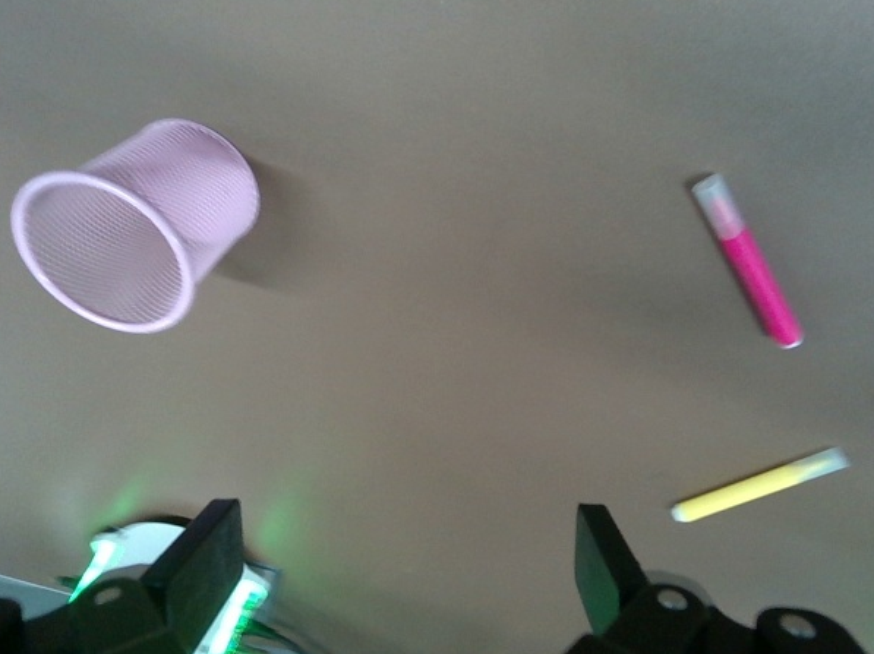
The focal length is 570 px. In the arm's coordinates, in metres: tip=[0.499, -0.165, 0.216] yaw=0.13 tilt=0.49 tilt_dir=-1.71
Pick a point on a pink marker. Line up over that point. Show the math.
Pink marker: pixel (741, 250)
Spot straight below the gripper: (475, 234)
Offset right in the image: about 0.155 m
Offset up in the image: about -0.001 m
Image right, in the arm's axes = (cos(yaw), sin(yaw)) = (cos(0.13), sin(0.13)) = (0.992, 0.130)
Image up, in the arm's axes = (-sin(yaw), cos(yaw)) = (-0.130, 0.992)
Move = offset right * image right + offset up * image up = 0.155 * (0.992, 0.130) + (-0.001) * (-0.130, 0.992) = (0.154, 0.019) m
Target = tip + move = (0.499, -0.165) + (0.154, 0.019) = (0.653, -0.146) m
Length of the move = sqrt(0.154^2 + 0.019^2) = 0.155 m
Lined up before moving (within 0.02 m)? 0.155 >= 0.02, so no
